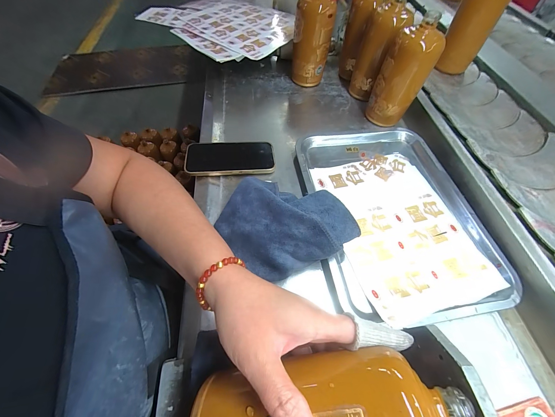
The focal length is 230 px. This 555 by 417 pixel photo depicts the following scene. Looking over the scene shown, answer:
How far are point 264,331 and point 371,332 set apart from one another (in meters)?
0.087

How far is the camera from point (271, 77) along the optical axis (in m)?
0.612

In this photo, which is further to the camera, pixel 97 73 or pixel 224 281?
pixel 97 73

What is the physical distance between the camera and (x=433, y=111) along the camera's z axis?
0.477 meters

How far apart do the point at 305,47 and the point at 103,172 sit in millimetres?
574

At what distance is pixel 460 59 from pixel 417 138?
1.014 feet

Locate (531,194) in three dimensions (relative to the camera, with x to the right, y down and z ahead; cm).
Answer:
(42.3, -2.4, 38.8)

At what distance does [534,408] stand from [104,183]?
0.545 metres

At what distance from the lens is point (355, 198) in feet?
1.321

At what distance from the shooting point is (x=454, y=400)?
15.7cm

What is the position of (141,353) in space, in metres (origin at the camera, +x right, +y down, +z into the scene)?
(-0.121, 0.130, 0.208)

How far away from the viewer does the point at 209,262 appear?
0.672 feet

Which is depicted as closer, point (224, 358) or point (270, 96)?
point (224, 358)

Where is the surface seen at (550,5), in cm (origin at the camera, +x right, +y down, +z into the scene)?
(93.7, -69.7, 80.0)

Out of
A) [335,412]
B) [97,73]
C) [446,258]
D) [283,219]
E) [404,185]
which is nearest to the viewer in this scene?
[335,412]

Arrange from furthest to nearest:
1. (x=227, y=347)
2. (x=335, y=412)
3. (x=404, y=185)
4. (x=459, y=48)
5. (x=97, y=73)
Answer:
(x=97, y=73) > (x=459, y=48) > (x=404, y=185) > (x=227, y=347) > (x=335, y=412)

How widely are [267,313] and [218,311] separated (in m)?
0.039

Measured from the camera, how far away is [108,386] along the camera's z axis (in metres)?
0.175

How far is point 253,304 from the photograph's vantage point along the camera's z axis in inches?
6.83

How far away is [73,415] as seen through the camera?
151 mm

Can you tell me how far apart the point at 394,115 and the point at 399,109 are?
0.014 metres

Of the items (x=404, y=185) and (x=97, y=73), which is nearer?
(x=404, y=185)

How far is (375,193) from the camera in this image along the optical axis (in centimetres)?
41.2
